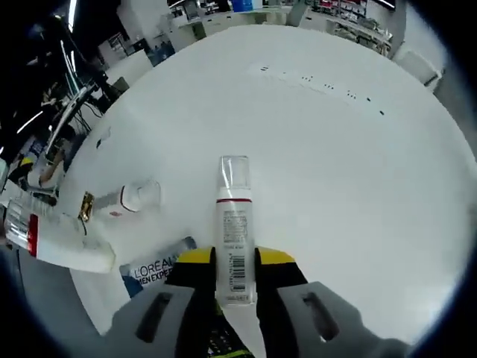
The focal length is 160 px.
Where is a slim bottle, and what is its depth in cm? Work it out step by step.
Position in the image: (232, 227)
Endpoints: (213, 232), (252, 230)
Size in the image = sqrt((252 - 213)**2 + (232 - 230)**2) = 39 px
Real size ~ 2.7 cm
Depth = focal length * real size / size in the image = 160 * 2.7 / 39 = 11.1 cm
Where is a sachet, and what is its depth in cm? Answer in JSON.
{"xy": [156, 270], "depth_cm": 12.4}
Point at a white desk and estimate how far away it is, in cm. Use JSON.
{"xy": [350, 186], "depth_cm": 12.4}
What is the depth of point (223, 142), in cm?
17.7
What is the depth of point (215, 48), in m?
0.359
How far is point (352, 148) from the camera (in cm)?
13.9
